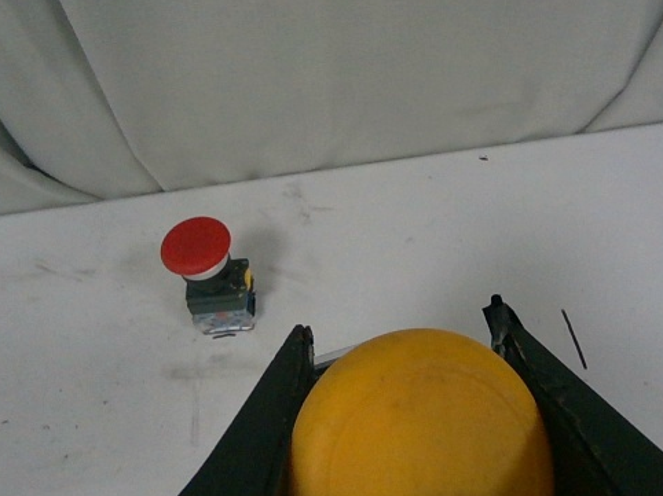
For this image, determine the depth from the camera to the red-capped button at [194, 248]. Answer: 29.4 centimetres
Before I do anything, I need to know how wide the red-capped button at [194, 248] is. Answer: 3.7 centimetres
